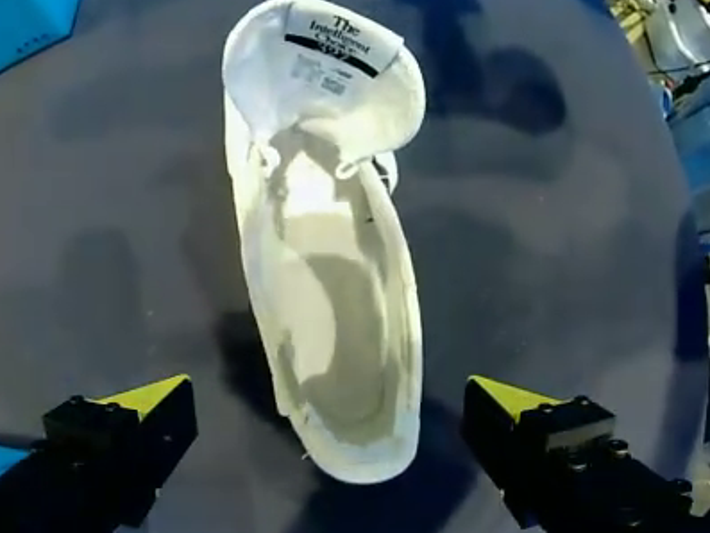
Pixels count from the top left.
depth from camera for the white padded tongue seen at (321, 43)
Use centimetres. 11.1
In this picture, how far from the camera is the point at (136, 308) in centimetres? 24.2
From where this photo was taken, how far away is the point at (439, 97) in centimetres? 27.8
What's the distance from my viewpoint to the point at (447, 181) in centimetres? 27.2
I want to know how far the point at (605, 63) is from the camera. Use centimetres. 30.4
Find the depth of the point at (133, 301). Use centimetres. 24.2
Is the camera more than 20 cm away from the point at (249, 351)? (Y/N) Y
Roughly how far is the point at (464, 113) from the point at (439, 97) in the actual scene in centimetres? 2.4
